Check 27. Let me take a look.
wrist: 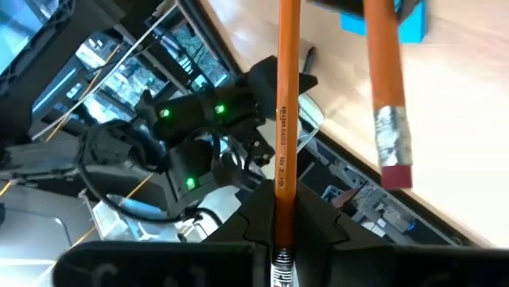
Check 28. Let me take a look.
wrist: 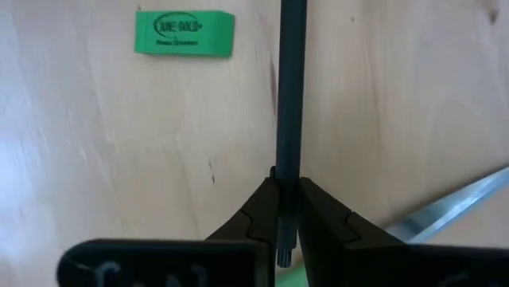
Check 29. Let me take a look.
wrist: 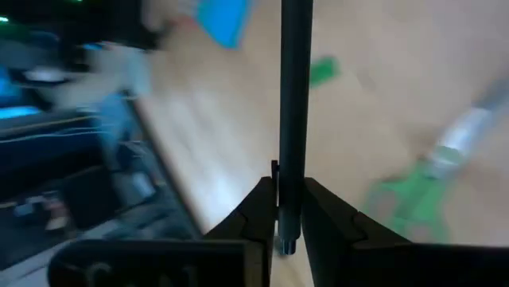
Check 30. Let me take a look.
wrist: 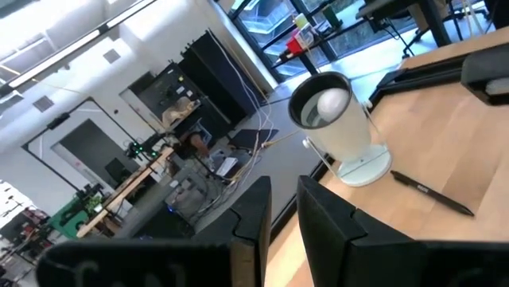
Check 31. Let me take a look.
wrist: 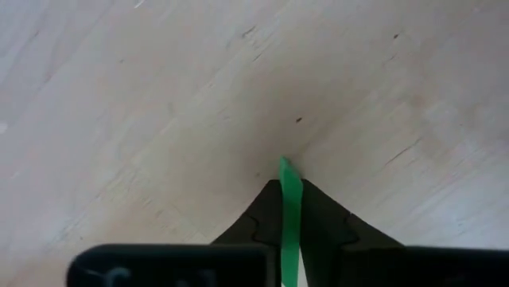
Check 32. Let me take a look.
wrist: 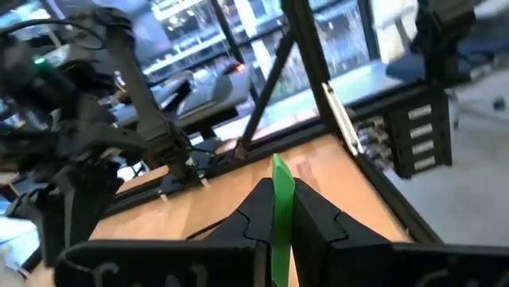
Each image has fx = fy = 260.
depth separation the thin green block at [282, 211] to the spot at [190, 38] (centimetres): 254.1
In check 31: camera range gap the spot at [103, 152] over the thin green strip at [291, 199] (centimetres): 2.2
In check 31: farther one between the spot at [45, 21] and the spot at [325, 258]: spot at [45, 21]
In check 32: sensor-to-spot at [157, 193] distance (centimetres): 62.8
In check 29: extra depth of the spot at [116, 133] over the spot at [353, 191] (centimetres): 324.3
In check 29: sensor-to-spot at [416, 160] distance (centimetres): 21.9
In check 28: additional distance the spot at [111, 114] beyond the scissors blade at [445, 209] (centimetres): 3.1
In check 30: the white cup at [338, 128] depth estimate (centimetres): 40.3
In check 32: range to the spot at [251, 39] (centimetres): 270.2
